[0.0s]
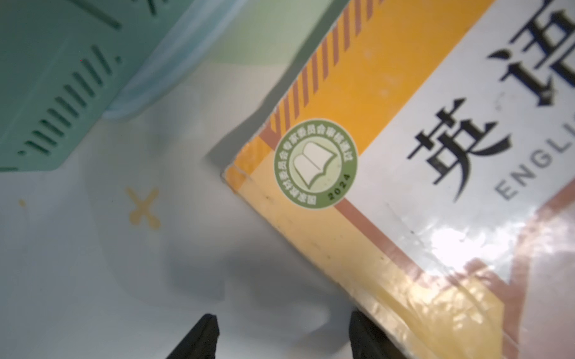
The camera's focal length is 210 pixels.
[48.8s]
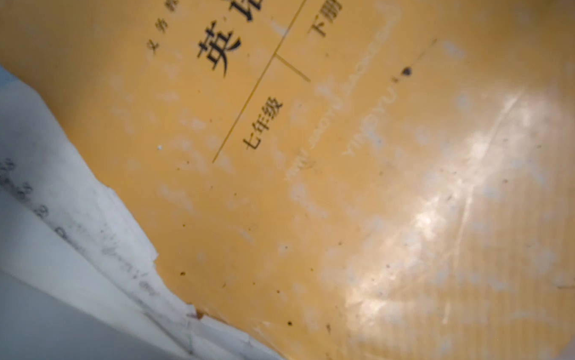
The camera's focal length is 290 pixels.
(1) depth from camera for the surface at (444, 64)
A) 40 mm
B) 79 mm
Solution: B)
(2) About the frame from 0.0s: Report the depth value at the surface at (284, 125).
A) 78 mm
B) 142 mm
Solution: A)
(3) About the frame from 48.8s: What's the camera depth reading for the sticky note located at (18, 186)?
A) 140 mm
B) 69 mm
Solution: B)
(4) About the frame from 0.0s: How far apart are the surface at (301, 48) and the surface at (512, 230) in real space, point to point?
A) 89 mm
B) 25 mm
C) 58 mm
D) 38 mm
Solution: A)
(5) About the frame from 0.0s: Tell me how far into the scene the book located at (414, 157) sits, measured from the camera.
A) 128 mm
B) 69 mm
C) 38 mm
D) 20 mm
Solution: B)
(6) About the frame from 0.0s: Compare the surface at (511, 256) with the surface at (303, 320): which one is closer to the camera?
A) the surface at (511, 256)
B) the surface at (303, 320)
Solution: A)
